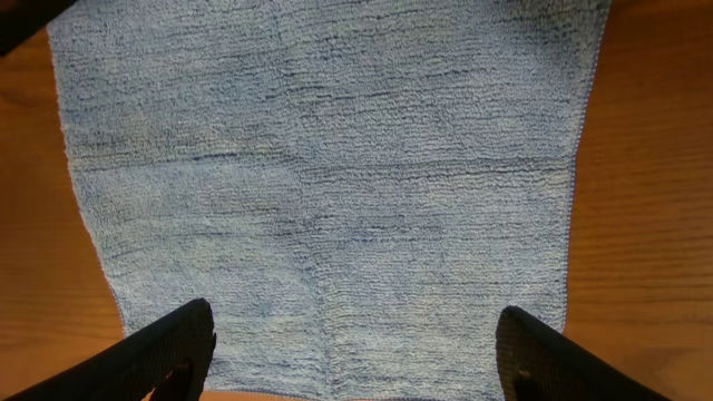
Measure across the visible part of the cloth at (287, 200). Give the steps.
True size ≈ 30.5 cm
Edges: (77, 200), (572, 200)
Size in pixels = 572 - 77 = 495 px
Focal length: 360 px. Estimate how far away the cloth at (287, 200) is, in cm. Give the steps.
Distance = focal length * true size / size in pixels = 360 * 30.5 / 495 = 22.2 cm
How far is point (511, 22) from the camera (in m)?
0.167
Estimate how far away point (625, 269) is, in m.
0.195
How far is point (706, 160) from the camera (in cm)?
17.2
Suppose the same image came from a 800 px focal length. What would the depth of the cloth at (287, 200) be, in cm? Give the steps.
Distance = focal length * true size / size in pixels = 800 * 30.5 / 495 = 49.3 cm
